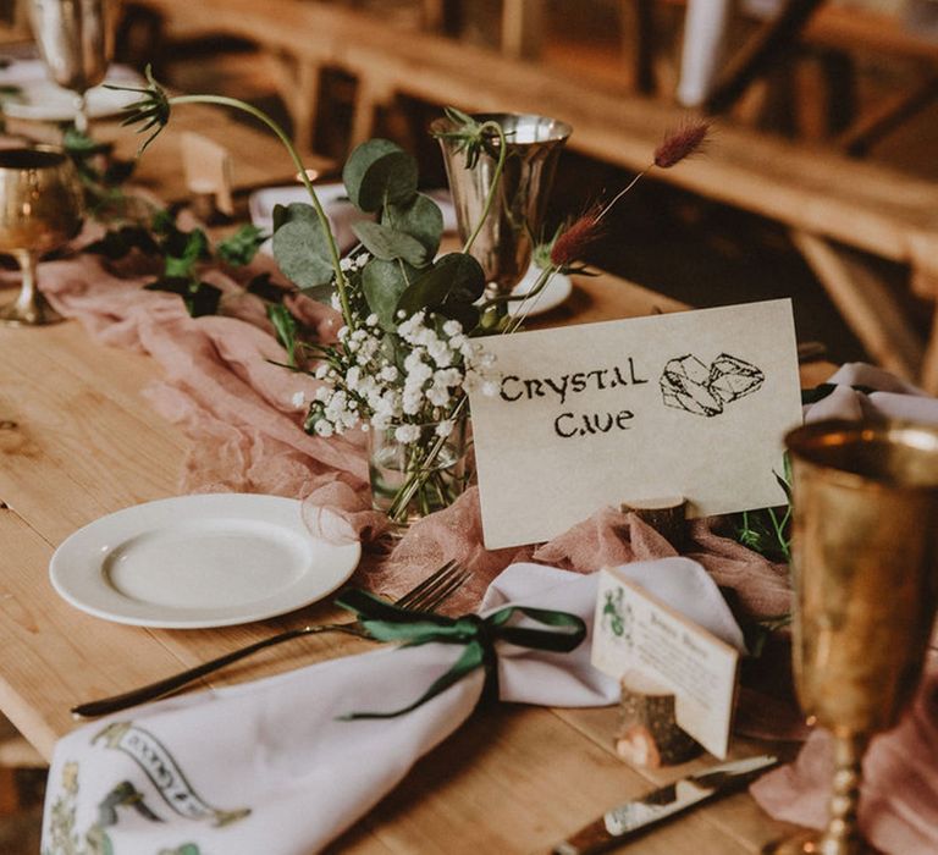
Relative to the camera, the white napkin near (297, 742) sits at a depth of 90.5 cm.
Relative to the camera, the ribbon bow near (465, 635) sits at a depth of 94.9 cm.
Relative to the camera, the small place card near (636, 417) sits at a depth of 106.9 cm.
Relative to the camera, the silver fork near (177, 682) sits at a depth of 96.2 cm.
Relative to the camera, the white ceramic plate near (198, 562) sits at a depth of 107.6 cm.
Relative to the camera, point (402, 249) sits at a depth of 104.6 cm.
